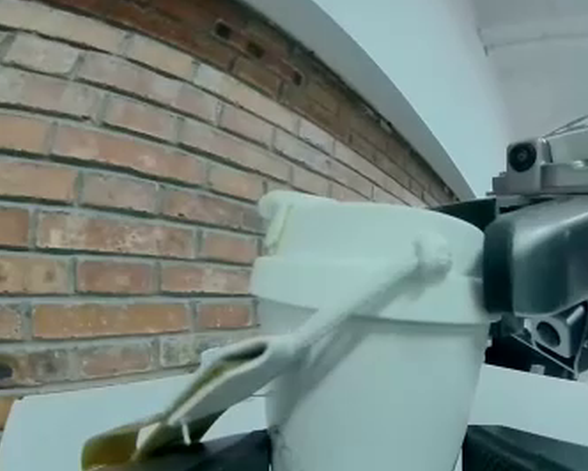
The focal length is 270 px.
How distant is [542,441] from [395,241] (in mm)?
69

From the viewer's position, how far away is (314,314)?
0.06 m

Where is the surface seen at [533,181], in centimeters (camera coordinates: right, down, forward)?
(12.8, -3.9, 11.4)

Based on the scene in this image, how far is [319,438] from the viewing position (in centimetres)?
5.5

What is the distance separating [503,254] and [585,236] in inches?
0.98

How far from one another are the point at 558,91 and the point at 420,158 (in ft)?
8.03

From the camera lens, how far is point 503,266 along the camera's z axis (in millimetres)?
44

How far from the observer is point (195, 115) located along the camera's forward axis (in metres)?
0.46

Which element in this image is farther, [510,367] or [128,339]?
[510,367]

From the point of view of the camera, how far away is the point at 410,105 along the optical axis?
0.68m

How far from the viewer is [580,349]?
0.263 ft

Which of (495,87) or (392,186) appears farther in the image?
(495,87)

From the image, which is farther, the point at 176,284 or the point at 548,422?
the point at 176,284

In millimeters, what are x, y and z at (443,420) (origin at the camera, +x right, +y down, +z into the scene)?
(37, 47, 50)

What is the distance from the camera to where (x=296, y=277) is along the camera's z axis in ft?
0.20

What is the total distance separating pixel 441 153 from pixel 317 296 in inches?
39.78

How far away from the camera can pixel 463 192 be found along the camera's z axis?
1.15 meters
